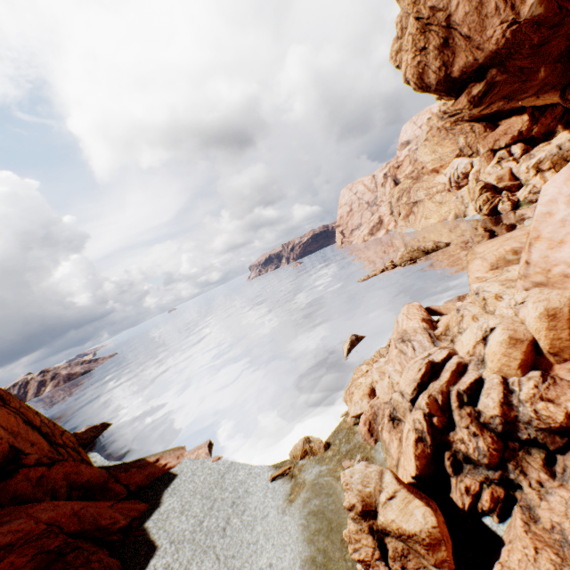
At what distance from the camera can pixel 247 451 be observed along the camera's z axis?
20.7m

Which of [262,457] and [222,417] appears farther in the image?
[222,417]

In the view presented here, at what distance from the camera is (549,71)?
3031cm

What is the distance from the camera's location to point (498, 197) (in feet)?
182

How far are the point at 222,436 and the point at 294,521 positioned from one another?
512 inches

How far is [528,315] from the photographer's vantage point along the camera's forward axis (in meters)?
9.92

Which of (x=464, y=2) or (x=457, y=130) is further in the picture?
(x=457, y=130)

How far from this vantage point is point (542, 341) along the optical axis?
958 cm

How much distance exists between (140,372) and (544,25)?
274ft

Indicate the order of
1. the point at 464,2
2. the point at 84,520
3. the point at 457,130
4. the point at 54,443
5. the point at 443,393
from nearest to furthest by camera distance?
the point at 443,393
the point at 84,520
the point at 54,443
the point at 464,2
the point at 457,130

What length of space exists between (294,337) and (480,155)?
61460 mm

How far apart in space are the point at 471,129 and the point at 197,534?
294 ft

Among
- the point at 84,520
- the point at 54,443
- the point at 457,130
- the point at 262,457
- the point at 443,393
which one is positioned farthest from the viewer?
the point at 457,130

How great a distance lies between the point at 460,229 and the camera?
59.6 meters

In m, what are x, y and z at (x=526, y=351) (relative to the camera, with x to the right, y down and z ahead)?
(8.31, 2.28, 9.79)

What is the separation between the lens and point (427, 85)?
115ft

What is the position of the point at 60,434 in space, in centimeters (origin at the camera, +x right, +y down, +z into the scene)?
(-2071, 1374, 2625)

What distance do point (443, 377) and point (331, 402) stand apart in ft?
39.0

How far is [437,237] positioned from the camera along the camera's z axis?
62.1m

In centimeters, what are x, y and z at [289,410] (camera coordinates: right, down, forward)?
(40, 1021, 2325)

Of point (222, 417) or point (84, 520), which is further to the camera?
point (222, 417)

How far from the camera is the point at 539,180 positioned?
173 ft

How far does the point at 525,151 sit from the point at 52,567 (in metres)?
84.0
